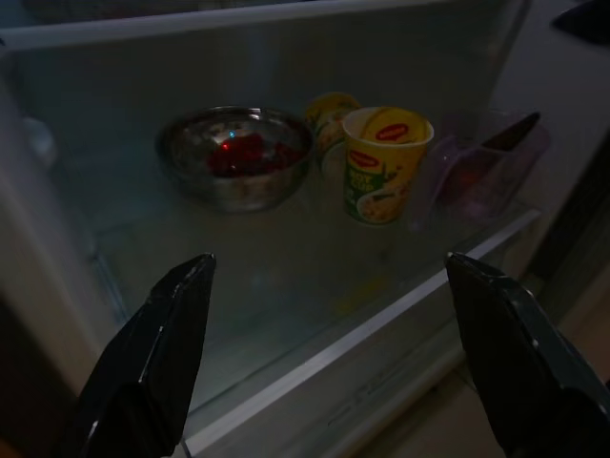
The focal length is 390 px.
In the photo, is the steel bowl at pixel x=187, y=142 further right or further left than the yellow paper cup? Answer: left
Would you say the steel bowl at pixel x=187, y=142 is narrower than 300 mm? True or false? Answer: true
